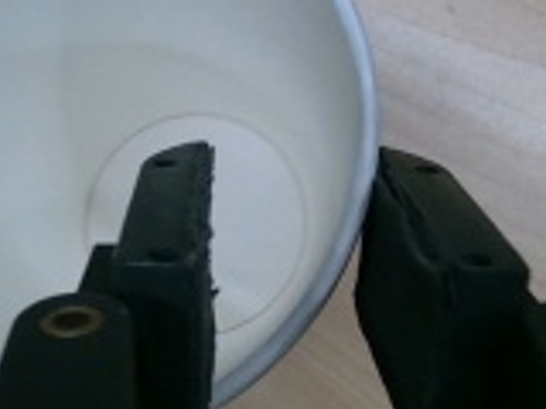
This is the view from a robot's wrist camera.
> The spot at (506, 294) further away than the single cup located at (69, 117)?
nope
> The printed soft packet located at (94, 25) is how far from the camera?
I can't answer that: there isn't a printed soft packet in the photo.
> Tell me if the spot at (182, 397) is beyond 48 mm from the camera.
yep
